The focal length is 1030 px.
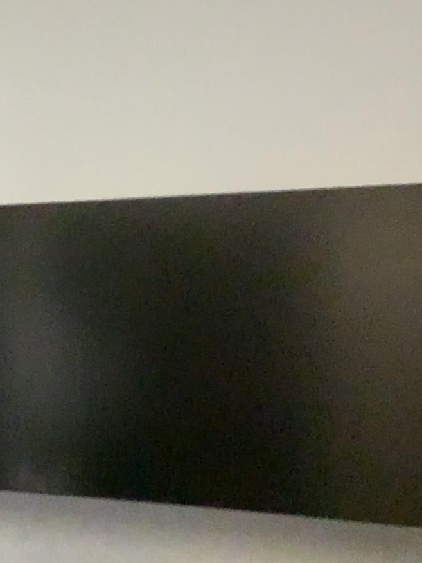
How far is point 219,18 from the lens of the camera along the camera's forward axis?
71.8 inches

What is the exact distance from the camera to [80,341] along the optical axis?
1.54 m

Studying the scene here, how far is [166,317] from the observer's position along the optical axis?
1.49 metres

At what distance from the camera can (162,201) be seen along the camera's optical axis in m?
1.52

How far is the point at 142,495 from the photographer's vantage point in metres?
1.51

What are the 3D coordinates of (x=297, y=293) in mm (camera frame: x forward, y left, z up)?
(1417, -117, -16)

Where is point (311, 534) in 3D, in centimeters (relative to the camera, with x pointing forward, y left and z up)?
(174, -17, -42)

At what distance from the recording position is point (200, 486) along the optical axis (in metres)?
1.47

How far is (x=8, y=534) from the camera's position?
2002 millimetres

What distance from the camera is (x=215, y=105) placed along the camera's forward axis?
183 centimetres

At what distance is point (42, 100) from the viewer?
76.9 inches

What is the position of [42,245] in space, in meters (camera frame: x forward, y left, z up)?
(1.56, 0.26, 0.06)
